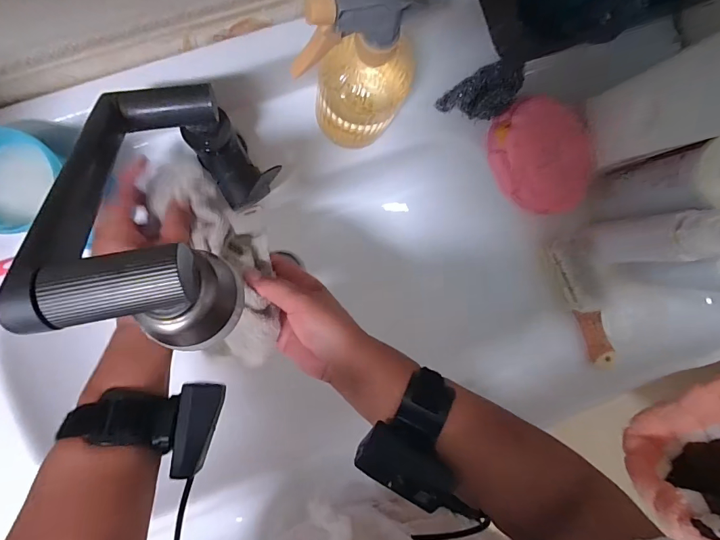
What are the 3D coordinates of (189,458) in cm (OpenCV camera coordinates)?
(-13.2, 14.5, 28.9)

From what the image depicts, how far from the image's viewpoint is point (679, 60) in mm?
314

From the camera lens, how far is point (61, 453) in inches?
9.97

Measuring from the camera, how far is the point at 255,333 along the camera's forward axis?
33.0 centimetres

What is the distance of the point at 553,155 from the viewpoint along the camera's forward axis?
0.39 metres

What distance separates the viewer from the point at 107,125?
0.794ft

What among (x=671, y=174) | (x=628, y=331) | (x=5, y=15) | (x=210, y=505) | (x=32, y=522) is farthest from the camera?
(x=628, y=331)

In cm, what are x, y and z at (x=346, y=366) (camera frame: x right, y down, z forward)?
(-1.2, 8.1, 32.0)

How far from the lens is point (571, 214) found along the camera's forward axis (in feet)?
1.36

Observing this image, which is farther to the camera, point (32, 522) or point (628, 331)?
point (628, 331)

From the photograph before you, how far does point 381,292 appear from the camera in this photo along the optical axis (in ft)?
1.75

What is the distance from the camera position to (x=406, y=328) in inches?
20.53

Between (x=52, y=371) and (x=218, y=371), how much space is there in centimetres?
17.4

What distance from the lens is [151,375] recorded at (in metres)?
0.29

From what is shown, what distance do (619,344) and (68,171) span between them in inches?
21.99

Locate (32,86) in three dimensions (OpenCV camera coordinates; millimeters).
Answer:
(-261, -146, 300)

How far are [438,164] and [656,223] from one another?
225mm

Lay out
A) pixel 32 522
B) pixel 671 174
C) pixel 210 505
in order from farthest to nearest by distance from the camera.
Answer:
pixel 210 505 > pixel 671 174 > pixel 32 522

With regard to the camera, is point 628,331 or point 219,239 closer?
point 219,239

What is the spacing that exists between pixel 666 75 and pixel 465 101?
16.7 cm

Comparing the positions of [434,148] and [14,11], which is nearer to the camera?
[14,11]
